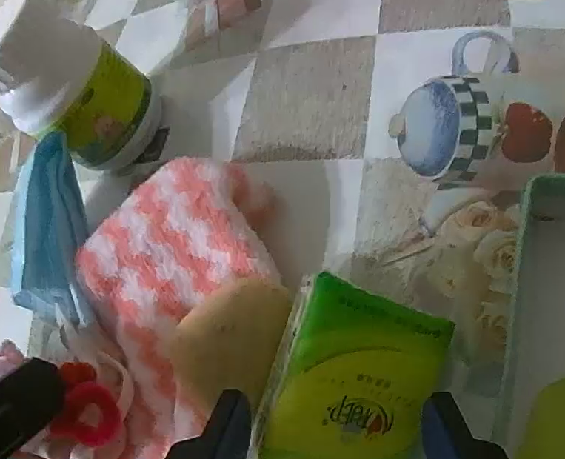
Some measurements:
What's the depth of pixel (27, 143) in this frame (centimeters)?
29.8
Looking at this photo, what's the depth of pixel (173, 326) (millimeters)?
162
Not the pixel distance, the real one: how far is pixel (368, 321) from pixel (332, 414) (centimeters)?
2.8
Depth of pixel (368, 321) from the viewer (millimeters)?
121
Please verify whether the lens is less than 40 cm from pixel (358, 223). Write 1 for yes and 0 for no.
1
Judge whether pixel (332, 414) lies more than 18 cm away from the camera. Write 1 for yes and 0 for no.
0
